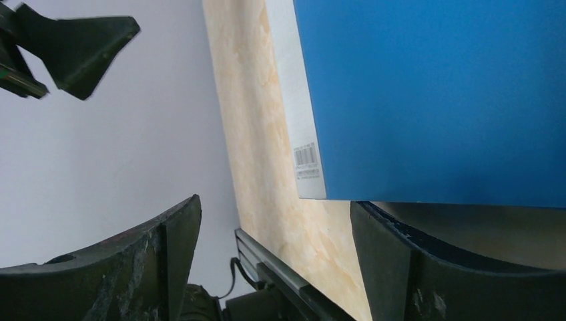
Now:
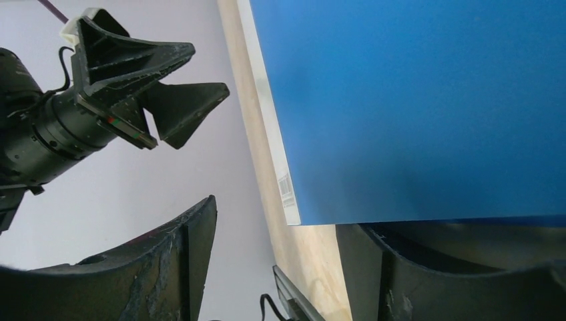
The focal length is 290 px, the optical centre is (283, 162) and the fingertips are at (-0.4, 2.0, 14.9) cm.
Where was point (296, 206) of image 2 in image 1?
[322, 179]
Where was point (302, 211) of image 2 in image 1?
[330, 185]
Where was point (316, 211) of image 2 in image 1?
[346, 186]
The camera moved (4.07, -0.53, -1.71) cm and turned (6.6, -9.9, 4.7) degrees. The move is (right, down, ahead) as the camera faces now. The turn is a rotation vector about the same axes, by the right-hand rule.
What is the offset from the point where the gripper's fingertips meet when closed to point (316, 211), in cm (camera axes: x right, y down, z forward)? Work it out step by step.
Same point in image 1: (346, 186)
Lens distortion: small
With the camera's turn undone = (346, 186) rotated by (-6.6, 9.9, -4.7) degrees = (406, 215)
Disparity in x = 406 − 316 = 90 px
Pixels from centre = 406 − 283 = 123 px
Depth = (focal length × move right − pixels from centre × move ahead) / disparity = (290 × 4.07 − 123 × (-1.71)) / 90 = (1180.3 − (-210.33)) / 90 = 1390.63 / 90 = 15.5 cm
Right of the camera = (x − centre x) × depth / focal length = (316 − 283) × 15.5 / 290 = 1.8 cm
Down from the camera = (y − centre y) × depth / focal length = (211 − 162) × 15.5 / 290 = 2.6 cm
From the fingertips = (right, down, depth) − fingertips = (1.8, 2.6, 15.5) − (-0.4, 2.0, 14.9) = (2.2, 0.6, 0.6) cm
Between the fingers? maybe
